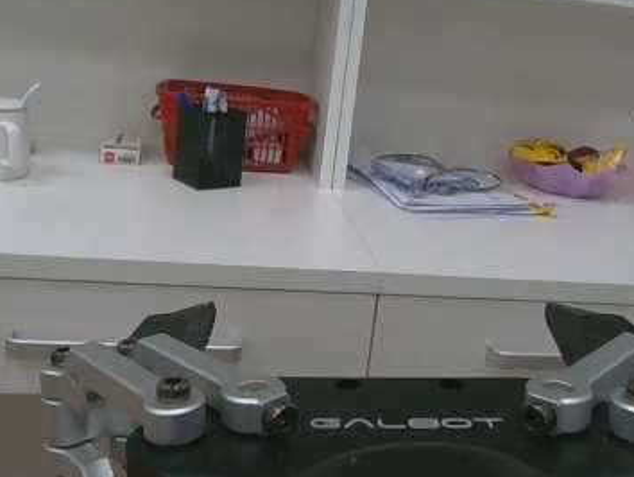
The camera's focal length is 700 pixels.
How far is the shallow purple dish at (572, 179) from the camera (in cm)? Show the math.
Physical span ≈ 16.1 cm
Edges: (516, 174), (613, 184)
Span in pixels = √((613 - 516)² + (184 - 174)²) = 98 px
Depth = focal length × physical span / span in pixels = 700 × 16.1 / 98 = 115.0 cm
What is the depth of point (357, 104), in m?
1.279
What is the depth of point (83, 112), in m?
1.200
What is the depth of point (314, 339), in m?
0.739
